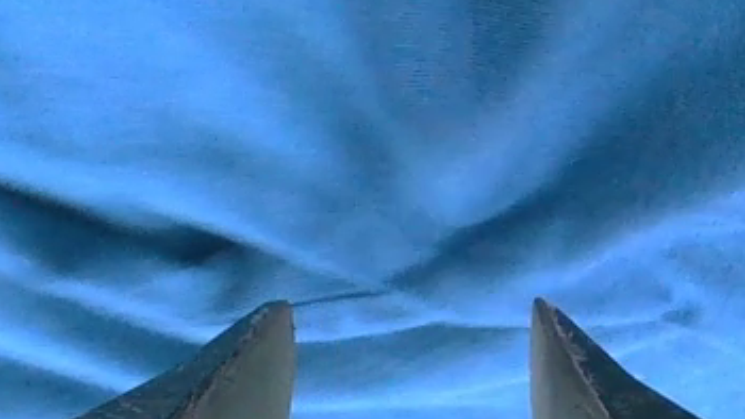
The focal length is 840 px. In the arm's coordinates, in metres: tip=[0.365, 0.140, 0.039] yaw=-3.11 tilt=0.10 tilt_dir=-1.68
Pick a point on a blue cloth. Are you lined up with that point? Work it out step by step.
Blue cloth: at (401, 24)
Going straight down, the gripper lands at: (411, 237)
Offset right in the image: about -0.001 m
Offset up in the image: about 0.046 m
Image right, in the arm's axes = (cos(yaw), sin(yaw)) = (cos(-3.11), sin(-3.11)) = (-1.000, -0.032)
Image up, in the arm's axes = (-sin(yaw), cos(yaw)) = (0.032, -1.000)
Move = offset right * image right + offset up * image up = -0.001 * (-1.000, -0.032) + 0.046 * (0.032, -1.000) = (0.002, -0.046) m
New position = tip + move = (0.365, 0.140) + (0.002, -0.046) = (0.367, 0.094) m
Distance to move = sqrt(0.002^2 + (-0.046)^2) = 0.046 m
Lined up (within 0.02 m)? 0.046 >= 0.02, so no
